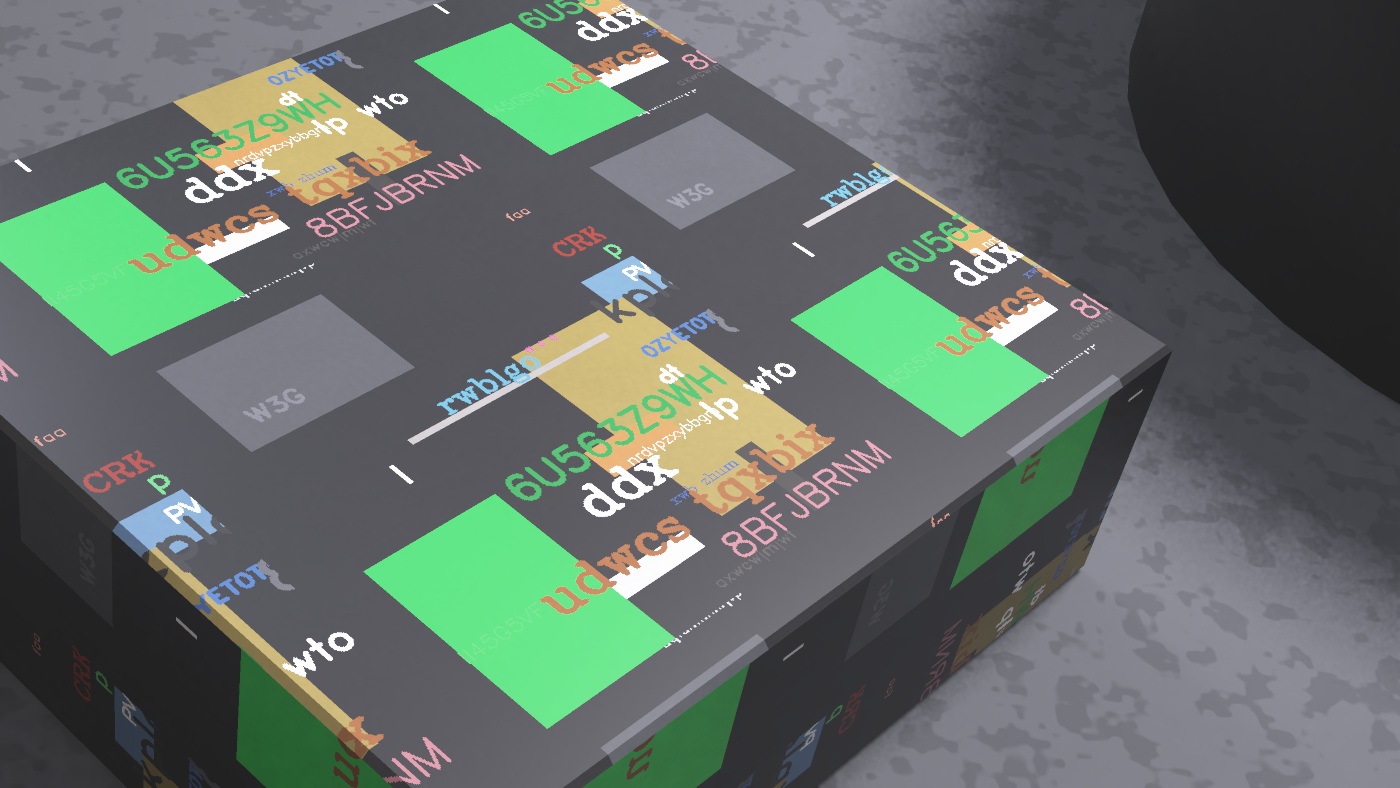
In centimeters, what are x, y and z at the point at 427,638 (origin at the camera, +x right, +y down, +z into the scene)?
(-2.7, 2.4, 20.6)

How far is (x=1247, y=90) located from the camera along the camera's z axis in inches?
13.42

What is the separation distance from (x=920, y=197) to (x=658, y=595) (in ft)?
0.284

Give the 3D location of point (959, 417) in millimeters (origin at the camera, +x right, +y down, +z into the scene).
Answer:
(31, 3, 246)

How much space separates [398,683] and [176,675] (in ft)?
0.092

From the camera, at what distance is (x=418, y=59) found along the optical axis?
0.932ft

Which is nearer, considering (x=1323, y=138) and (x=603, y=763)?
(x=603, y=763)

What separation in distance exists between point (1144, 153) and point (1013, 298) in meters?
0.122

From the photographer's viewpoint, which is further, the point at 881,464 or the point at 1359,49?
the point at 1359,49

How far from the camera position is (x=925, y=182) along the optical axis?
1.172ft

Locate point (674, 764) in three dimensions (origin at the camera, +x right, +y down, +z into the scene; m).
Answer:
(-0.003, 0.037, 0.211)

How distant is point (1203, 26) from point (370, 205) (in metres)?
0.163

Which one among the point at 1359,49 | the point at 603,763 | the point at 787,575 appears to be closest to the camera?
the point at 603,763

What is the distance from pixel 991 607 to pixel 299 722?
10.1 cm

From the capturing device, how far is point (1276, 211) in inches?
13.35

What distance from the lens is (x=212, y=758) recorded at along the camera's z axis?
21.6 centimetres

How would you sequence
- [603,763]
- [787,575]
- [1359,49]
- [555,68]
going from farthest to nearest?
[1359,49], [555,68], [787,575], [603,763]

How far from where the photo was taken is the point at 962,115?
0.376 meters

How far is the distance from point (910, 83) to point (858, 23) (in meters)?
0.021

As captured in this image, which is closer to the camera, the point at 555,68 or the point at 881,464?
the point at 881,464

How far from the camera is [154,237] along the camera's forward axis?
0.246m

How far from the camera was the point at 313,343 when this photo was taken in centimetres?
23.6

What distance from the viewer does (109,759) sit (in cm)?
23.5
